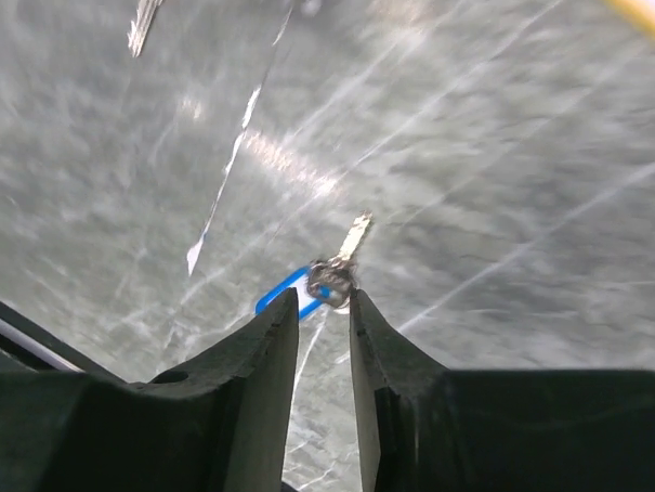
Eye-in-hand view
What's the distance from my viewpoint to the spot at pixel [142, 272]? 25.3 cm
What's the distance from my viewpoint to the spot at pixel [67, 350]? 29.6 cm
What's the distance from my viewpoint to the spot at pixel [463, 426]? 3.1 cm
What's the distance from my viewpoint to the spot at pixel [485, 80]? 17.1 cm
